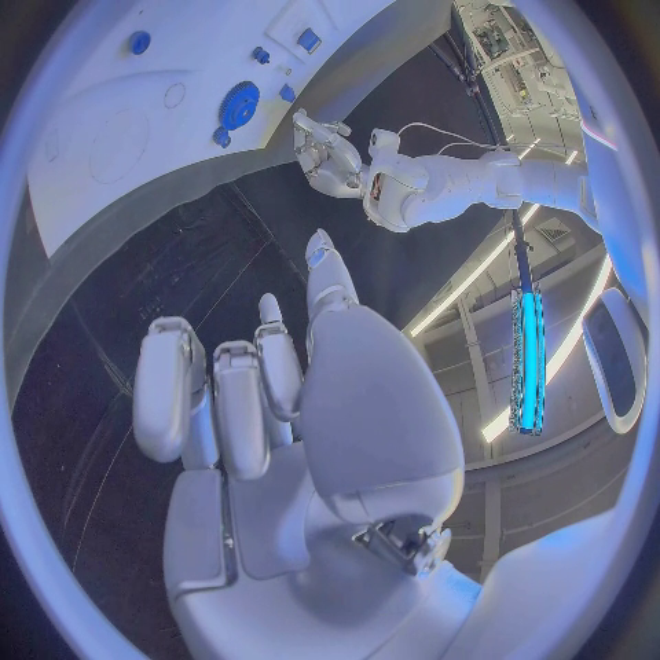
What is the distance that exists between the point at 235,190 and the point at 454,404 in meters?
3.056

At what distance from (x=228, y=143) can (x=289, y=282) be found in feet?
2.444

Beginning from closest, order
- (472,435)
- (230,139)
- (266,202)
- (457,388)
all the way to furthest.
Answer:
(230,139) < (266,202) < (472,435) < (457,388)

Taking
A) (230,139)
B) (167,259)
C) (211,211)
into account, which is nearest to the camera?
(230,139)

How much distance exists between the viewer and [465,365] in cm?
226.6

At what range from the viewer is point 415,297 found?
1295 millimetres

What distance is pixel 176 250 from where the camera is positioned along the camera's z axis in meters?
0.560

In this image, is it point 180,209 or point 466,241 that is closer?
point 180,209

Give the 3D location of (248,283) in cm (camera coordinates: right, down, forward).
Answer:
(-33.8, -16.4, 78.3)

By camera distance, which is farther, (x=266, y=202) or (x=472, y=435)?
(x=472, y=435)

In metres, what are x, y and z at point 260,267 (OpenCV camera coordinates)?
(-0.298, -0.235, 0.829)

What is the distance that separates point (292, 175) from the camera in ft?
2.688

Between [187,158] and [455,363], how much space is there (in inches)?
123.39

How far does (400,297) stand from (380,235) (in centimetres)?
41.8

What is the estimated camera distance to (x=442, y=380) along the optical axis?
247.2 centimetres

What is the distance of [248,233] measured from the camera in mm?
795

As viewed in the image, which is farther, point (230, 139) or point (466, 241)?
point (466, 241)

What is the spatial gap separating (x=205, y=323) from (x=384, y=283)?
3.564ft

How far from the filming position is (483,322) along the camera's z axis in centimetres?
229.3

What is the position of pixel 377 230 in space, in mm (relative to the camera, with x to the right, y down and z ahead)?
(326, -482, 1039)

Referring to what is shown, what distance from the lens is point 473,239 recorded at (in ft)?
3.449

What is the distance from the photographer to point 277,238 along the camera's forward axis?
907 millimetres

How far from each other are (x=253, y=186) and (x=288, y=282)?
1.442 ft
